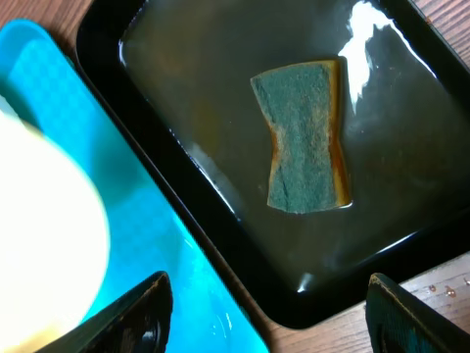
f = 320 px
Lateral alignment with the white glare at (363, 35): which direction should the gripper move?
right
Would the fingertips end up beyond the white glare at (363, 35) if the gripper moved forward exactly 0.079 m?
nope
